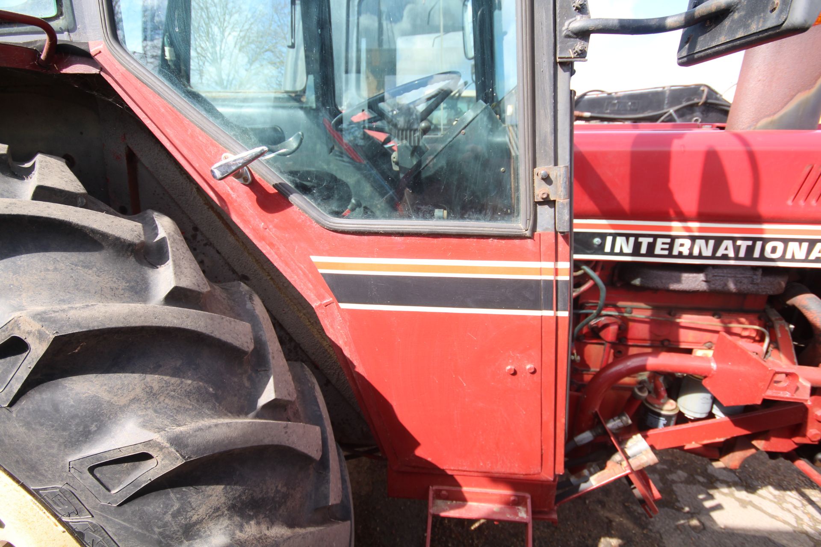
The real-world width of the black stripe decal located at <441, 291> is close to 0.07 m.
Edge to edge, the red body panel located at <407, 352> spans 0.67 m.
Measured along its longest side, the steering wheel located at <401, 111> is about 0.36 m.
